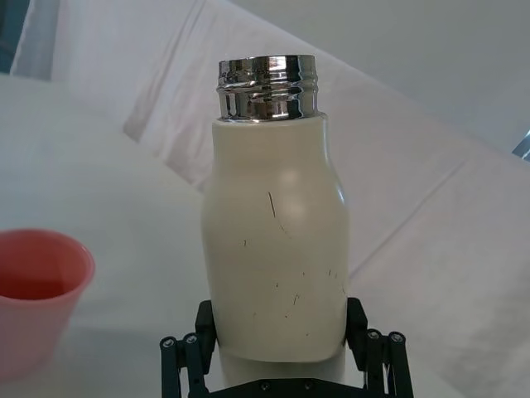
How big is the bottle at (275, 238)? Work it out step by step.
Physical size ≈ 12.5 cm
Edges: (275, 55), (275, 361)
Apparent size = 361 - 55 = 306 px
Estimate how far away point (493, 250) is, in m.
0.464
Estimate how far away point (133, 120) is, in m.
0.701
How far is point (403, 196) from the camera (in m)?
0.500
